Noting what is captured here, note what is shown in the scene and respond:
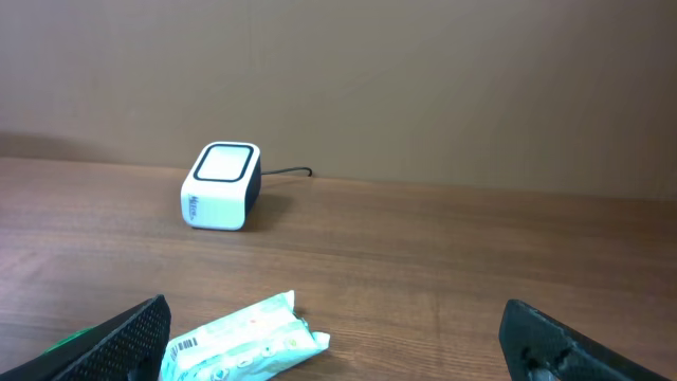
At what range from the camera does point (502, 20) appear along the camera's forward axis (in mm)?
503

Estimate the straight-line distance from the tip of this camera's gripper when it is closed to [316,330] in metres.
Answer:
0.242

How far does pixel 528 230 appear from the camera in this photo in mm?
483

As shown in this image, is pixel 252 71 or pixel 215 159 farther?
pixel 252 71

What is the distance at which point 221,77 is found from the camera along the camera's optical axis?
586mm

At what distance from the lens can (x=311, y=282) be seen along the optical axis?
0.377 meters

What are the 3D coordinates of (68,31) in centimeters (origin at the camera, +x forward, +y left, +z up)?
(58.4, 45.9, 27.2)

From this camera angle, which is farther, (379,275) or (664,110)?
(664,110)

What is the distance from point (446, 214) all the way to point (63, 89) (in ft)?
2.350

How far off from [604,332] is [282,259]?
33.4cm

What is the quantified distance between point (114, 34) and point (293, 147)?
0.356 metres

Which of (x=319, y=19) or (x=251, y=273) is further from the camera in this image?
(x=319, y=19)

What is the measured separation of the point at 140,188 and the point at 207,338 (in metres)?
0.398

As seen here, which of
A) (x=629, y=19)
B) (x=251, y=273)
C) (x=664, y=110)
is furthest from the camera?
(x=664, y=110)

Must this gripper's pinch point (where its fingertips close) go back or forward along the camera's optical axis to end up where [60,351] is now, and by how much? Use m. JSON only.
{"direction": "back", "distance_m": 0.031}

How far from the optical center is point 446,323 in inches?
12.93

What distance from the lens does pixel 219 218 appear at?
1.503 ft

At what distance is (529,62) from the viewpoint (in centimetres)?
52.2

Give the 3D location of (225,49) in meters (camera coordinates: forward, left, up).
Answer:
(0.566, 0.181, 0.232)

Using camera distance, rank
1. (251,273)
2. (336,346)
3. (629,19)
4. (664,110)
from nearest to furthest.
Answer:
(336,346)
(251,273)
(629,19)
(664,110)

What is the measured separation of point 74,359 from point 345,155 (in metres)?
0.570

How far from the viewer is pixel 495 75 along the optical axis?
1.755ft

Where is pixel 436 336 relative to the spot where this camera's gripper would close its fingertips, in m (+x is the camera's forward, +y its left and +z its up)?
(0.220, -0.093, -0.100)

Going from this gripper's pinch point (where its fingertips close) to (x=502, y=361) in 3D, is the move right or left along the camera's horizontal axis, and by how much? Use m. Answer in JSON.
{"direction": "right", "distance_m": 0.144}

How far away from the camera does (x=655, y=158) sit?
561 mm

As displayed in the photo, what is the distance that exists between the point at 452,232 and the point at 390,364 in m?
0.238

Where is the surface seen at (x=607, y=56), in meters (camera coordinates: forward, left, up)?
(0.507, -0.407, 0.198)
